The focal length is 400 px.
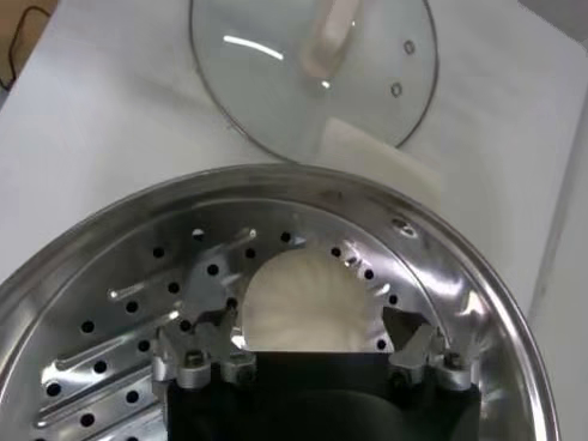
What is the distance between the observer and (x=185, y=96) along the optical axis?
0.391 meters

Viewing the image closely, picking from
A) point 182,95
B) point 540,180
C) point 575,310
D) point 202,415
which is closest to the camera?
point 202,415

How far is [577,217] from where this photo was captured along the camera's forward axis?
48.4cm

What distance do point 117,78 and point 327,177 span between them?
0.855ft

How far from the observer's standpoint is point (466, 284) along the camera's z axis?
0.242m

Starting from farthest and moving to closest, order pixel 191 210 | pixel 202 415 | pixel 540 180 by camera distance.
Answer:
pixel 540 180, pixel 191 210, pixel 202 415

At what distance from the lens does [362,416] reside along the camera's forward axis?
0.418 ft

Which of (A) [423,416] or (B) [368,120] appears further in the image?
(B) [368,120]

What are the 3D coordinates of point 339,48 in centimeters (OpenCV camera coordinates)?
(4.3, -16.1, 37.4)

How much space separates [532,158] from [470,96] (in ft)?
0.378

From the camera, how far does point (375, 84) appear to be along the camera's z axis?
447mm

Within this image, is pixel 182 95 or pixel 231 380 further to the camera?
pixel 182 95

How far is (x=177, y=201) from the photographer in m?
0.226

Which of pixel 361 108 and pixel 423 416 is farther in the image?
pixel 361 108

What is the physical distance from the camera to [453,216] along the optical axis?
46.1cm

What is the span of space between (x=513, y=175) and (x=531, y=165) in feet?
0.107

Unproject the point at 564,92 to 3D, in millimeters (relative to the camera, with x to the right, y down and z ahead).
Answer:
(360, -170, 529)

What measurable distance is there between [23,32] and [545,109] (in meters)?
1.199

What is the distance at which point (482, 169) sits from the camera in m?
0.479

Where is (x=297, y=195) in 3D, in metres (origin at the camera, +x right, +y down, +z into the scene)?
(0.002, -0.015, 0.241)

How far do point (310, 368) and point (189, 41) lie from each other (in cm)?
35.8

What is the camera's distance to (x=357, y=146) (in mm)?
430

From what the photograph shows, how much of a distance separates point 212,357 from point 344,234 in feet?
0.416
